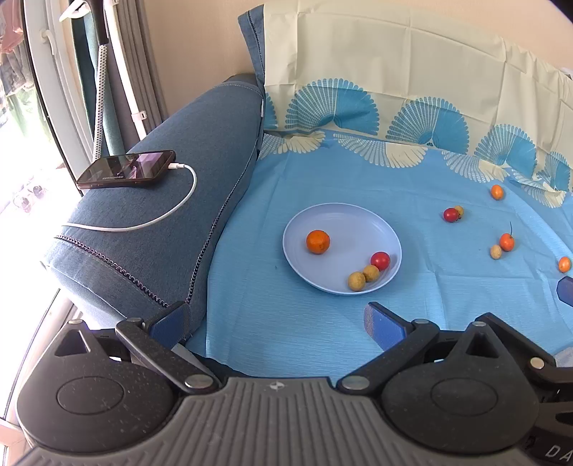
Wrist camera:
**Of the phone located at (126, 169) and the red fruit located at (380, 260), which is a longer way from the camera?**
the red fruit

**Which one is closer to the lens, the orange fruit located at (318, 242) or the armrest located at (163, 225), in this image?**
the armrest

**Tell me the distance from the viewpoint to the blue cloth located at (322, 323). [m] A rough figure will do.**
0.35 m

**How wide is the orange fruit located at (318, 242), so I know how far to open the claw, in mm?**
39 mm

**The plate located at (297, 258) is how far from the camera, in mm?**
420 mm

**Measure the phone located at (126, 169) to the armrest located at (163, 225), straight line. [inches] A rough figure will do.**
5 in

